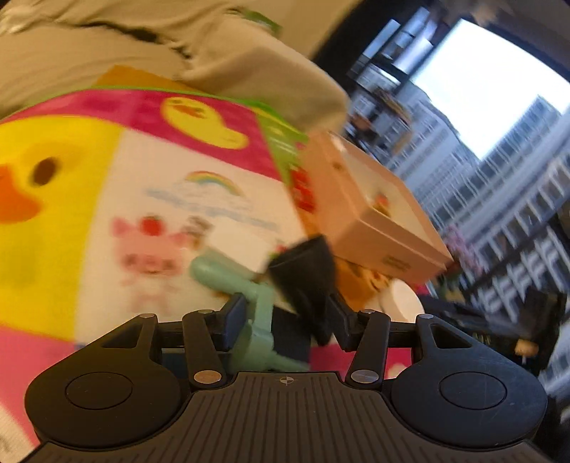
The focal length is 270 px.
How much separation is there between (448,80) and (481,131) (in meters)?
0.664

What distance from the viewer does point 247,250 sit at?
6.97 inches

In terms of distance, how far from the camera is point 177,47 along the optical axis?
702mm

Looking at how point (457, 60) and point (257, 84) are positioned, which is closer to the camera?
point (257, 84)

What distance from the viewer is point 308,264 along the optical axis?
0.179 meters

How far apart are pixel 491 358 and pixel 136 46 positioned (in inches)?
36.70

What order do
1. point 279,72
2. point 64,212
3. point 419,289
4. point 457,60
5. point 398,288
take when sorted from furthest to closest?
point 457,60
point 279,72
point 419,289
point 398,288
point 64,212

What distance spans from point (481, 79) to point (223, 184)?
289.9cm

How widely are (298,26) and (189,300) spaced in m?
0.999

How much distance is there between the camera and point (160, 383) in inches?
2.16

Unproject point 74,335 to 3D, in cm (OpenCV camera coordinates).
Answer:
(-10.3, 4.8, 9.4)

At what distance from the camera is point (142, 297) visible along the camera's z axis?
0.132 m

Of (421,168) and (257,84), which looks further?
(421,168)

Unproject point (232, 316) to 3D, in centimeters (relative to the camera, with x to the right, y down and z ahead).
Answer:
(-2.2, 3.3, 10.6)

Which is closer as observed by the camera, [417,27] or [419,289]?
[419,289]

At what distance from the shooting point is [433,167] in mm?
2300

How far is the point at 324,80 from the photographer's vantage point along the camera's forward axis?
46.2 cm

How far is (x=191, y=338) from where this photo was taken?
79 mm

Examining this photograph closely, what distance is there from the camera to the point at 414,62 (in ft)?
7.181

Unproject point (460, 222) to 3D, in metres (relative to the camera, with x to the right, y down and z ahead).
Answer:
(1.625, -0.137, 2.085)

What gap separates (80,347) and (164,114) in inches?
10.32

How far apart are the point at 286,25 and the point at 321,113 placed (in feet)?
2.089

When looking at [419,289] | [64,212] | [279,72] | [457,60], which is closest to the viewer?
[64,212]
